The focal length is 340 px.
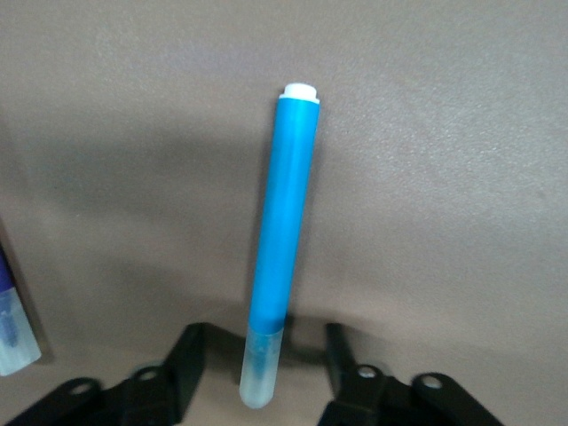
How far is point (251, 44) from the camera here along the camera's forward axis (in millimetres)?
132

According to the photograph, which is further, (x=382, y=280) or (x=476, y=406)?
(x=382, y=280)

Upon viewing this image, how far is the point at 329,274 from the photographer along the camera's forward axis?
0.147 meters

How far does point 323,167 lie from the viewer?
0.457 ft

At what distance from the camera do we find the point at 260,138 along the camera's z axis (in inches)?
5.44

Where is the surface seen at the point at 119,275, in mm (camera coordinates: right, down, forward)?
(-74, 27, 152)

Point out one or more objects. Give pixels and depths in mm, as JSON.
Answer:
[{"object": "blue marker", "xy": [283, 230], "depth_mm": 133}]

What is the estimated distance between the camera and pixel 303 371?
15.7 centimetres

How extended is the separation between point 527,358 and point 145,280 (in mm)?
172

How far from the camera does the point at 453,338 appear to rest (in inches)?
5.92

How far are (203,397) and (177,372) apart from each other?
1.96 inches

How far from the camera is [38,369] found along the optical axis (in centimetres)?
16.3

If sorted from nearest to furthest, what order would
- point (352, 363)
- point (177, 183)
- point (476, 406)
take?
point (476, 406) → point (352, 363) → point (177, 183)

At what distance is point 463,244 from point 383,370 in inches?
2.62

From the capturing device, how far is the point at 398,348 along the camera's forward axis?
15.2 cm

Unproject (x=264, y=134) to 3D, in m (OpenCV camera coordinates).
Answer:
(-0.008, -0.032, 0.138)

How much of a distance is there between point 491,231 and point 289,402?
0.386ft
